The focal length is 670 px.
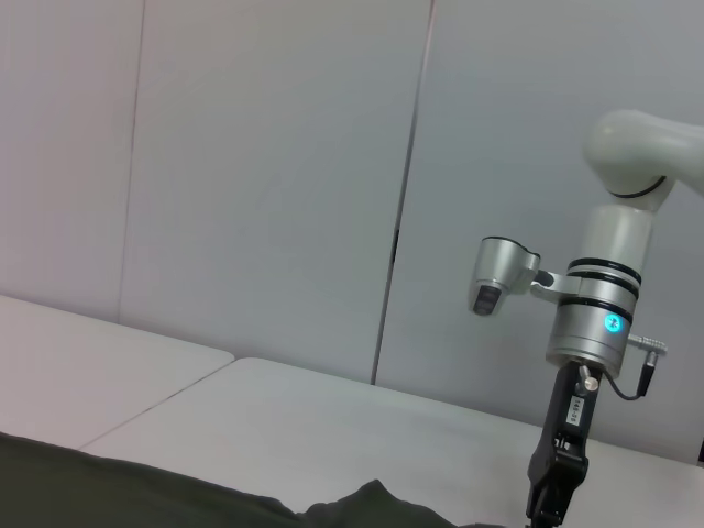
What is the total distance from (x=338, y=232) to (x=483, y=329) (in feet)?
0.719

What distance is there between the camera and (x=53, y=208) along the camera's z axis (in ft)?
3.194

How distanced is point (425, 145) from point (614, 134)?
0.308 metres

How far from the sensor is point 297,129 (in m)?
0.854

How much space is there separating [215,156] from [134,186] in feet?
0.426

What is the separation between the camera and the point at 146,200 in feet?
3.054

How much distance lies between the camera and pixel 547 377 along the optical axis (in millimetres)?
816

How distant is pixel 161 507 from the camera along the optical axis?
1.691 ft

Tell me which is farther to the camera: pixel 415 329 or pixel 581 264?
pixel 415 329

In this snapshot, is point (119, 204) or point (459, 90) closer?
point (459, 90)

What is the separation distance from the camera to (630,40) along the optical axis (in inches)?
28.95

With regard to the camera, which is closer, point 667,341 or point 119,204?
point 667,341

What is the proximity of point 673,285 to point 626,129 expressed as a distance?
12.30 inches

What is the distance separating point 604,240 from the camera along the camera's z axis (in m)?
0.539

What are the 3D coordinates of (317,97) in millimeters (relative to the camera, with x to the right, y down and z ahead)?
(-34, -214, 840)

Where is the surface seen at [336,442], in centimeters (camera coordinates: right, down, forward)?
(-0.8, 17.7, 68.2)

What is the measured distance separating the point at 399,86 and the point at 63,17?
0.479 m

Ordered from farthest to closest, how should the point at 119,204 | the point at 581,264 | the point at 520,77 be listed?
the point at 119,204
the point at 520,77
the point at 581,264

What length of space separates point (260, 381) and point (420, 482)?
0.269m

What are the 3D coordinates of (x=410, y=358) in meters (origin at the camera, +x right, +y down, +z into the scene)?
(0.085, 0.115, 0.858)

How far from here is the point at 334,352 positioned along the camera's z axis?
34.86 inches

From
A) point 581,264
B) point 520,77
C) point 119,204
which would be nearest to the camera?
point 581,264

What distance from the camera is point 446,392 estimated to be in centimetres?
85.1
